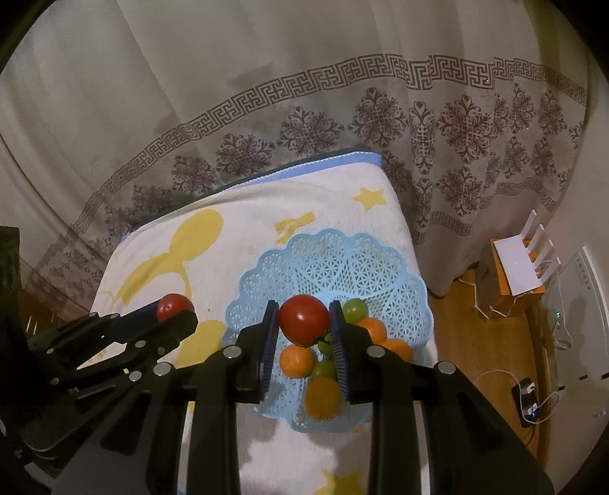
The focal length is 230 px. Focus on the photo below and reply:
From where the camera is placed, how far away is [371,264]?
0.259m

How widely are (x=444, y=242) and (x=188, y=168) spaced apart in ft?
2.389

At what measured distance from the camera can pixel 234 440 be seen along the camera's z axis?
0.045 m

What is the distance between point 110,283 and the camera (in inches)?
19.18

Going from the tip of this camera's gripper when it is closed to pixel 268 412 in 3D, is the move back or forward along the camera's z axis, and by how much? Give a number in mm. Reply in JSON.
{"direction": "forward", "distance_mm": 49}

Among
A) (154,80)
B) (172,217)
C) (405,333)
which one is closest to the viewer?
(405,333)

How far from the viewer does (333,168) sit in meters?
0.413

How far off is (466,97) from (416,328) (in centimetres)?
38.5

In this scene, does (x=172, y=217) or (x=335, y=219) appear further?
(x=172, y=217)

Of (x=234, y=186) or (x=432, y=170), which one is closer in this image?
(x=432, y=170)

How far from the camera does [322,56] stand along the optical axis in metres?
0.303

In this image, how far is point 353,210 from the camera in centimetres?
33.8

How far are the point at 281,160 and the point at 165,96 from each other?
1.011 ft

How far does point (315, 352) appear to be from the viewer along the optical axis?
240mm

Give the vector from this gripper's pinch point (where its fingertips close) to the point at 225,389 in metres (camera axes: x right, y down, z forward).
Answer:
(-0.025, 0.007, -0.069)

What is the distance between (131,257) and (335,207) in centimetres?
53.6

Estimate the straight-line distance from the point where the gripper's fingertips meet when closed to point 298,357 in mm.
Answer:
117

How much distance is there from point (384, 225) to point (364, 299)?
4.28 inches

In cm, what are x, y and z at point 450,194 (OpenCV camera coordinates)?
(35.3, -13.2, 46.7)

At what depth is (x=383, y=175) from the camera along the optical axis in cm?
37.2

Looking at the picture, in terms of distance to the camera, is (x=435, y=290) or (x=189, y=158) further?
(x=435, y=290)

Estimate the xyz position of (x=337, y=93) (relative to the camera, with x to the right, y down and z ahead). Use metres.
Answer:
(0.065, -0.290, 0.364)

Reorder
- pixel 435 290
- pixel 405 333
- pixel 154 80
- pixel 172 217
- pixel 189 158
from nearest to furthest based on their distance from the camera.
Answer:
pixel 405 333, pixel 154 80, pixel 189 158, pixel 172 217, pixel 435 290

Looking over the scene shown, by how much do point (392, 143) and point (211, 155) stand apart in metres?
0.409

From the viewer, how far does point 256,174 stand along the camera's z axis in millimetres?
535

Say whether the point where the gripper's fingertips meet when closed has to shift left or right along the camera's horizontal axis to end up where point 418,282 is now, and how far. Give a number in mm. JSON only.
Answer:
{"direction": "right", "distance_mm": 110}

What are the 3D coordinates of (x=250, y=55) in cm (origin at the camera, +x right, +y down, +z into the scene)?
(-9.1, -34.5, 30.5)
